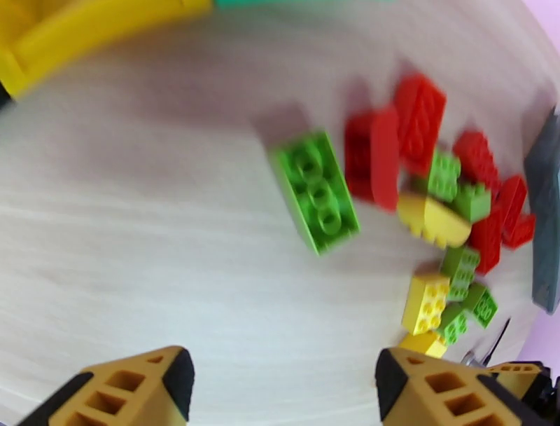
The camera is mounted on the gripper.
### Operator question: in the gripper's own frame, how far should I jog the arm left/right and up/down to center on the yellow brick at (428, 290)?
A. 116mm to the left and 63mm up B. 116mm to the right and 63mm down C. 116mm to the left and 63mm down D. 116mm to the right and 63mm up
B

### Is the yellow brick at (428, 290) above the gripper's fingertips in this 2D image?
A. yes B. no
A

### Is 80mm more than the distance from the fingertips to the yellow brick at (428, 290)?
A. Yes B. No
B

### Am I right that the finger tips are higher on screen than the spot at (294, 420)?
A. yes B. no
A

